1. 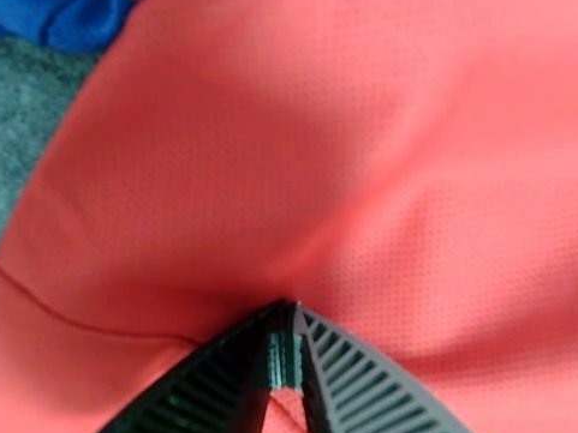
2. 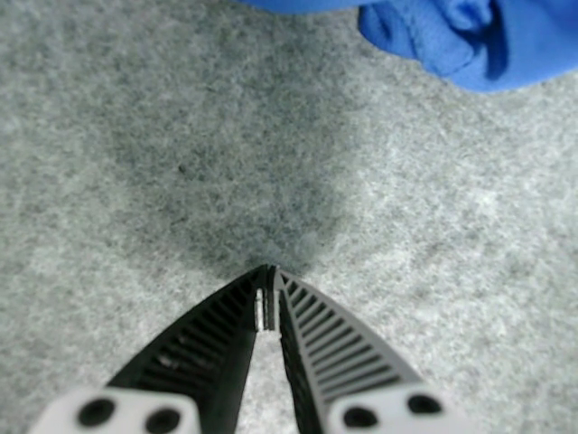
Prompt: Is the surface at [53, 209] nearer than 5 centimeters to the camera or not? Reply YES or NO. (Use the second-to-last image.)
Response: NO

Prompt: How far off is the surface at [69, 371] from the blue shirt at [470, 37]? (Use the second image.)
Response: 14.1 centimeters

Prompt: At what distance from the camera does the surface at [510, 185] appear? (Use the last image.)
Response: 12.7 centimeters

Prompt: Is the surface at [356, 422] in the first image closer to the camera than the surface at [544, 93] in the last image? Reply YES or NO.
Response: YES

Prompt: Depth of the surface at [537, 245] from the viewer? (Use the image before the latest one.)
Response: 12.8 centimeters

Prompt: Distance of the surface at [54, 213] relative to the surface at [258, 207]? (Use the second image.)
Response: 5.6 centimeters

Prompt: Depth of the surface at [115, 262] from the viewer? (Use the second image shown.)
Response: 11.8 centimeters

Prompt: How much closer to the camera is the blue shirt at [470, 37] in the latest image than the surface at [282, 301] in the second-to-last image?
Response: 3.0 centimeters

